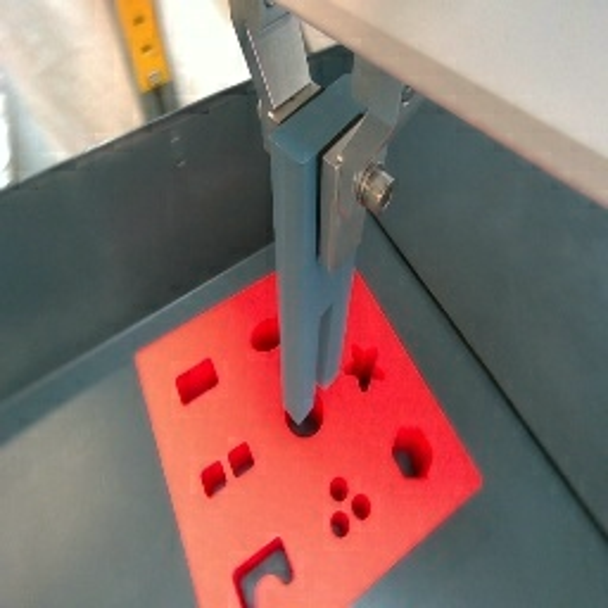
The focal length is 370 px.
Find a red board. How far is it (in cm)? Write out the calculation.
Location: (381, 466)
Endpoints: (177, 517), (418, 375)
Size in pixels = sqrt((418 - 177)^2 + (517 - 375)^2) = 280 px
Real size: about 22.7 cm
Depth = focal length * real size / size in pixels = 370 * 22.7 / 280 = 30.0 cm
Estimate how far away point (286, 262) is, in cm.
14.5
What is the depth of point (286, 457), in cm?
31.2
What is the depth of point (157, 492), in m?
0.347
